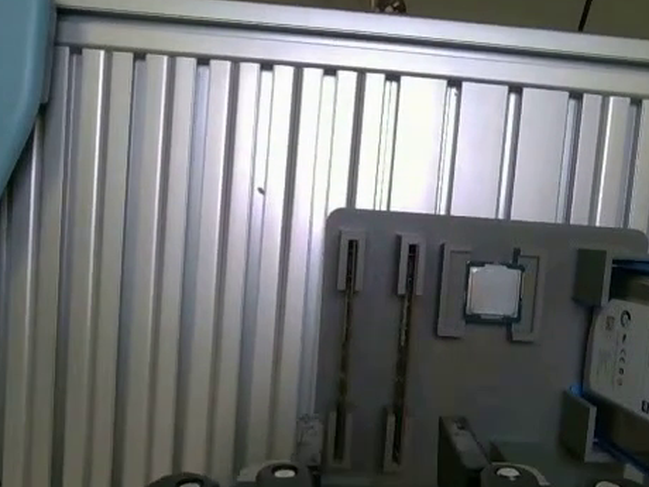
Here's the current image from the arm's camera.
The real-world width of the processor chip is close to thirty-four millimetres.
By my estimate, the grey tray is three hundred sixty millimetres from the camera.
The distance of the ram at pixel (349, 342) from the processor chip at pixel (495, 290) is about ninety-seven millimetres.
